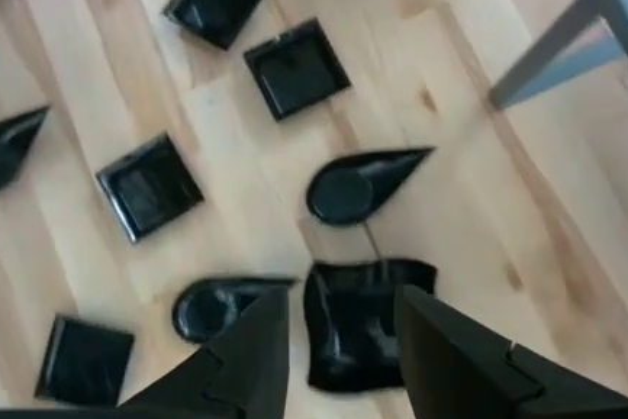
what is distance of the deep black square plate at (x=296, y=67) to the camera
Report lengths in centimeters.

Roughly 35.5 cm.

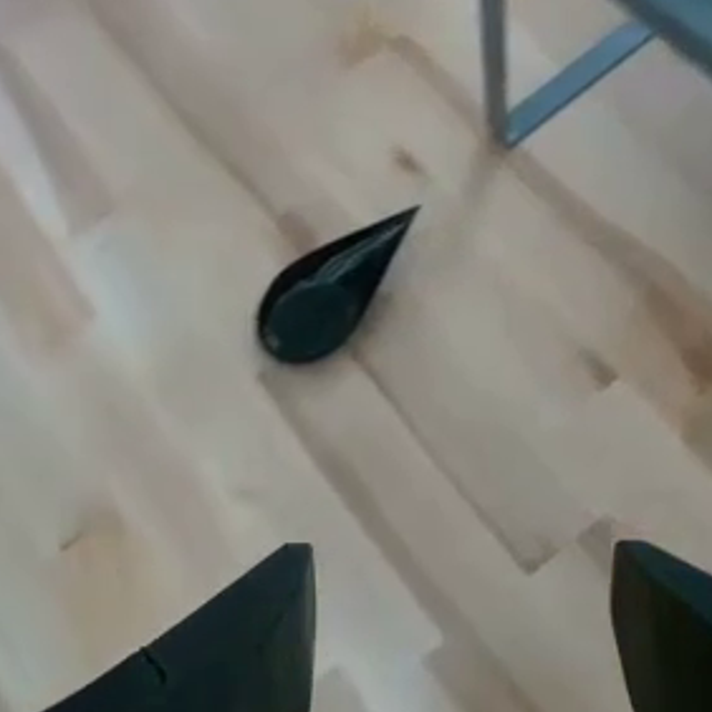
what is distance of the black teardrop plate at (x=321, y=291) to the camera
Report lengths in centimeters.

Roughly 39.0 cm.

